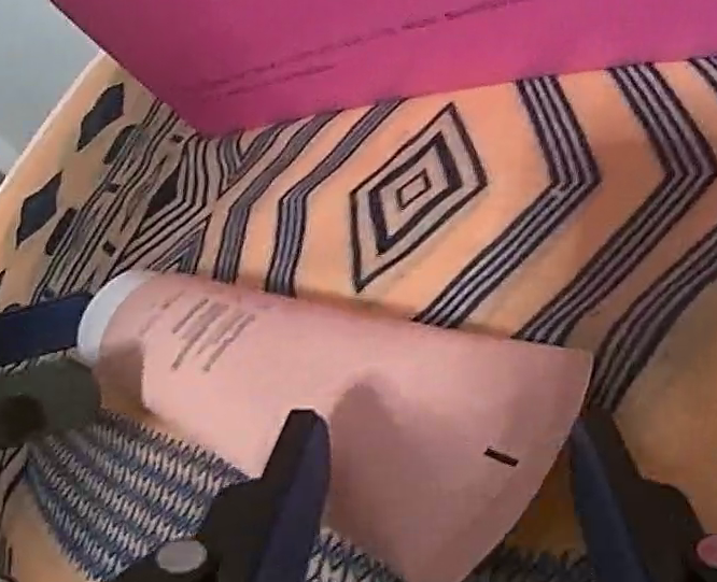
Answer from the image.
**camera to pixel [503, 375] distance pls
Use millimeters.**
132 millimeters

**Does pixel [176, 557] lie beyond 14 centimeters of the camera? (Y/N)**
N

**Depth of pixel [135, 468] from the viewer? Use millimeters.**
206 millimeters

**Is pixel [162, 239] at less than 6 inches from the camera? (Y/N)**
N

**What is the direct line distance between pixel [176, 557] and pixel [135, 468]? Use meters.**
0.137 meters

